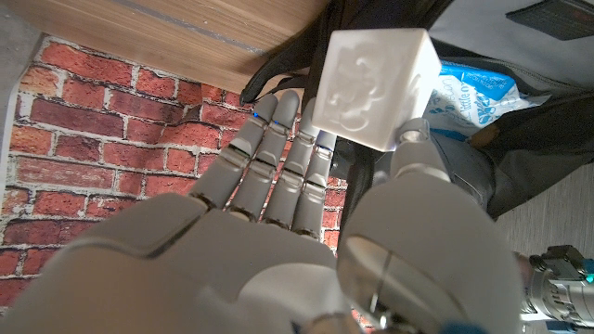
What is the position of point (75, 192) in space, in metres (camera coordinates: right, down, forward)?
(-0.594, 0.045, 0.544)

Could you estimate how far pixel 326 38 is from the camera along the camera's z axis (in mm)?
216

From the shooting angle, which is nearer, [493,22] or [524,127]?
[493,22]

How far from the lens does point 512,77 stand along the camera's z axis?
245mm

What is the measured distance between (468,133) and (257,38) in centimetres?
38.2

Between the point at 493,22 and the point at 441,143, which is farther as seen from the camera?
the point at 441,143

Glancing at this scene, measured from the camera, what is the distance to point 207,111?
0.576 meters

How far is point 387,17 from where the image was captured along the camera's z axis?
14.5 centimetres

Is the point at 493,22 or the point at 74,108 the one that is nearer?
the point at 493,22

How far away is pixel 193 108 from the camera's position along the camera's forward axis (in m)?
0.600

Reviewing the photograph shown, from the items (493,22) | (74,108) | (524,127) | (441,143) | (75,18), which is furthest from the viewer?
(74,108)

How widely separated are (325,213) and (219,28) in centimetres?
56.9

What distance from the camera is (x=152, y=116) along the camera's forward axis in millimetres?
595

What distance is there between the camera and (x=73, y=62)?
1.691 feet

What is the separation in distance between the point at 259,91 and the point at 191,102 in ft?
0.971

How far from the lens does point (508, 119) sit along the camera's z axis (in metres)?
0.334

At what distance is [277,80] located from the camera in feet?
1.524

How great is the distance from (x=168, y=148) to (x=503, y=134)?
0.749 metres

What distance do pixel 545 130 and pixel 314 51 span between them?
13.89 inches

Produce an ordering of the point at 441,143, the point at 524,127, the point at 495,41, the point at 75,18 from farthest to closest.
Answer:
the point at 75,18 → the point at 524,127 → the point at 441,143 → the point at 495,41

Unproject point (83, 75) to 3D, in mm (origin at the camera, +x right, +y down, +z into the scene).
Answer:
(-552, -233, 525)

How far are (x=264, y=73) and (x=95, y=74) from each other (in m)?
0.478

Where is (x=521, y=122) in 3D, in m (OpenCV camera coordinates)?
(0.349, -0.075, 0.325)
